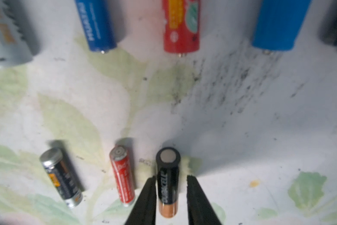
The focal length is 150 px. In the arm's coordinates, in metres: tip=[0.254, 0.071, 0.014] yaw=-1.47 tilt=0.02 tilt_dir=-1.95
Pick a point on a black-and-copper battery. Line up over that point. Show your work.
Black-and-copper battery: at (167, 163)
Going straight down, the gripper lands at: (168, 182)
Offset right in the image ~ -0.002 m
Offset up in the image ~ 0.024 m
Image right, in the arm's axes = (cos(yaw), sin(yaw)) = (cos(-1.47), sin(-1.47)) = (0.101, -0.995)
Image up, in the arm's axes = (-sin(yaw), cos(yaw)) = (0.995, 0.101)
Move = offset right * image right + offset up * image up = -0.002 * (0.101, -0.995) + 0.024 * (0.995, 0.101) = (0.024, 0.004) m
New position = tip + move = (0.254, 0.071) + (0.024, 0.004) = (0.278, 0.075) m
Distance to move = sqrt(0.024**2 + 0.004**2) = 0.024 m
Lined up before the move (within 0.02 m)? 0.024 >= 0.02, so no
